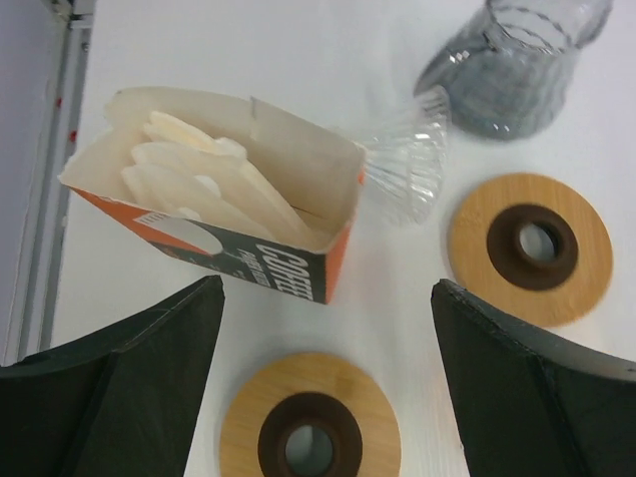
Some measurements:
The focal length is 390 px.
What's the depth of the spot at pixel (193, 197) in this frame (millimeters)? About 205 mm
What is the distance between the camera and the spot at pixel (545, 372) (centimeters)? About 7.1 cm
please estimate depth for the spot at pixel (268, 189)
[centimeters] About 22.0 cm
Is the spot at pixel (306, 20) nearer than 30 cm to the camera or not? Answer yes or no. No
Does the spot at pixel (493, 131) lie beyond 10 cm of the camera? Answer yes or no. Yes
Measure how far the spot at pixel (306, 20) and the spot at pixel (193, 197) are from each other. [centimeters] About 25.3 cm
